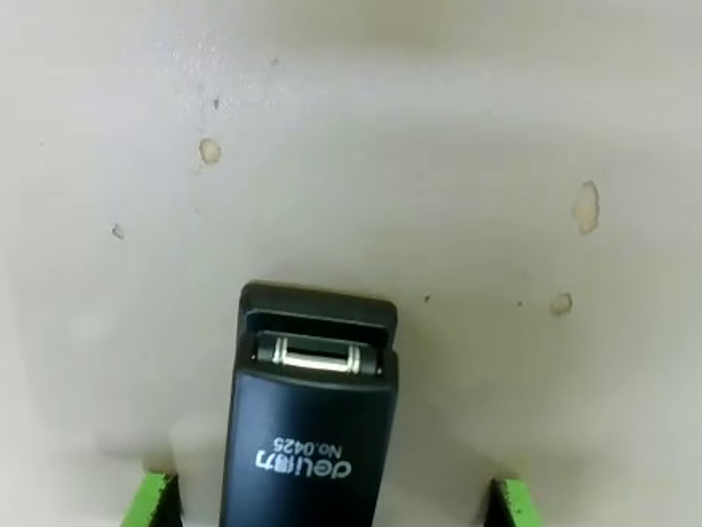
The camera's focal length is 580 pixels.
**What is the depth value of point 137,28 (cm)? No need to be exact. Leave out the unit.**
11

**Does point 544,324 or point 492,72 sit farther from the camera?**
point 544,324

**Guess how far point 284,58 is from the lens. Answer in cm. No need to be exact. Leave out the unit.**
11

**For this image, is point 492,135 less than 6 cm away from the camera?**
nope

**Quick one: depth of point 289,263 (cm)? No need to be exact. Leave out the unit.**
13

